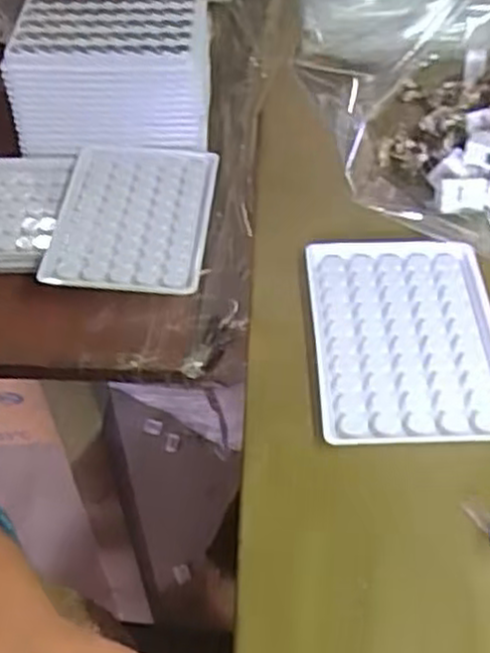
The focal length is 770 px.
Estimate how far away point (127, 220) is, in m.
0.473
